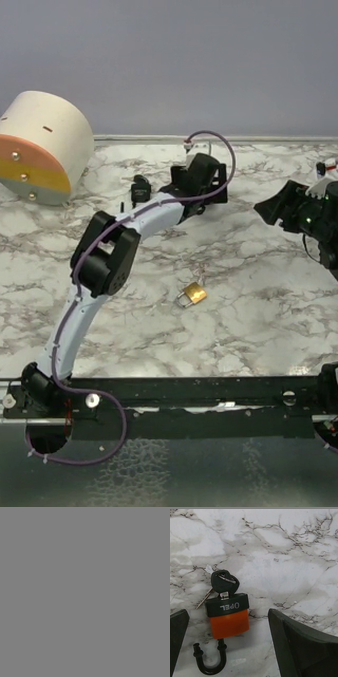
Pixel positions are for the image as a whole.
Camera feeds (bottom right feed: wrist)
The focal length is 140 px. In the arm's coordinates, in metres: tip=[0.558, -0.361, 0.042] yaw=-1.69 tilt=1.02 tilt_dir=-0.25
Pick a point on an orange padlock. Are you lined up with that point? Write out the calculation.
Orange padlock: at (228, 622)
Spot straight below the gripper: (228, 611)
Offset right in the image ≈ -0.001 m
Offset up in the image ≈ -0.011 m
Image right, in the arm's axes = (cos(yaw), sin(yaw)) = (cos(-1.69), sin(-1.69)) = (-0.119, -0.993)
Image up, in the arm's axes = (-sin(yaw), cos(yaw)) = (0.993, -0.119)
Move = offset right × image right + offset up × image up = -0.001 × (-0.119, -0.993) + (-0.011) × (0.993, -0.119) = (-0.011, 0.002) m
Target = tip + move = (0.558, -0.361) + (-0.011, 0.002) = (0.547, -0.359) m
Length of the move = √((-0.011)² + 0.002²) = 0.011 m
Lined up (within 0.02 m)? 0.011 < 0.02, so yes
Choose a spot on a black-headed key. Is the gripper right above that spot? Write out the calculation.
Black-headed key: at (224, 582)
Spot straight below the gripper: (228, 611)
Offset right in the image ≈ -0.006 m
Offset up in the image ≈ 0.031 m
Image right, in the arm's axes = (cos(yaw), sin(yaw)) = (cos(-1.69), sin(-1.69)) = (-0.119, -0.993)
Image up, in the arm's axes = (-sin(yaw), cos(yaw)) = (0.993, -0.119)
Move = offset right × image right + offset up × image up = -0.006 × (-0.119, -0.993) + 0.031 × (0.993, -0.119) = (0.031, 0.002) m
Target = tip + move = (0.558, -0.361) + (0.031, 0.002) = (0.589, -0.359) m
Length of the move = √(0.031² + 0.002²) = 0.031 m
Lined up (within 0.02 m)? 0.031 ≥ 0.02, so no
